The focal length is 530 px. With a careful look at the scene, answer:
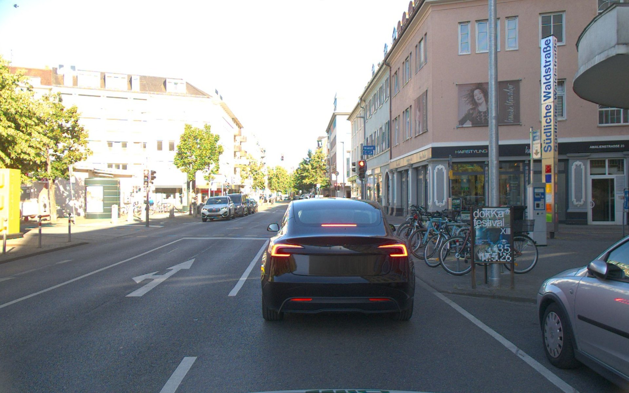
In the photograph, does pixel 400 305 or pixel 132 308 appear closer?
pixel 400 305

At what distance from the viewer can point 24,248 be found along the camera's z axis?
54.5ft

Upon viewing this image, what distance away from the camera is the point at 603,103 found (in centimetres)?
1376

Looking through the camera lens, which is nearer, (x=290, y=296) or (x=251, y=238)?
(x=290, y=296)

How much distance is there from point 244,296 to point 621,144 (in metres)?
22.7

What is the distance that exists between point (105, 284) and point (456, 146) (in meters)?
21.0

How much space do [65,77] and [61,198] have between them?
4318cm

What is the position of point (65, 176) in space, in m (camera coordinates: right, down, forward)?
(-16.22, -1.04, 33.80)

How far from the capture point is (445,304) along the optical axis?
737cm

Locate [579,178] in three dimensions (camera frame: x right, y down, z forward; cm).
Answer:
(1236, -66, 2516)

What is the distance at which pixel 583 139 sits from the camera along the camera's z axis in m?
25.1

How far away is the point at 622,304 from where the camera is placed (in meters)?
3.84

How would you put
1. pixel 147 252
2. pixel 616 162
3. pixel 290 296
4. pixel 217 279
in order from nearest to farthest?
pixel 290 296 → pixel 217 279 → pixel 147 252 → pixel 616 162

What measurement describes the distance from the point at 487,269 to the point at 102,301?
6.19 meters

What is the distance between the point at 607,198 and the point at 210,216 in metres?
23.0

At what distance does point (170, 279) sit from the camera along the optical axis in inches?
379

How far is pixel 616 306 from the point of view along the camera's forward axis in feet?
12.8

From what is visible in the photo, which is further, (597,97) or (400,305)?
(597,97)

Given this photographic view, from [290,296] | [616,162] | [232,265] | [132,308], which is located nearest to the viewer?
[290,296]

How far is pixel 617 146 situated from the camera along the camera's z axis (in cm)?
2467

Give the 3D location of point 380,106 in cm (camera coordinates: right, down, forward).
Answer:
(515, -704, 4494)

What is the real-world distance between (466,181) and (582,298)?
90.4ft

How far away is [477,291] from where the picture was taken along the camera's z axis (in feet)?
27.0
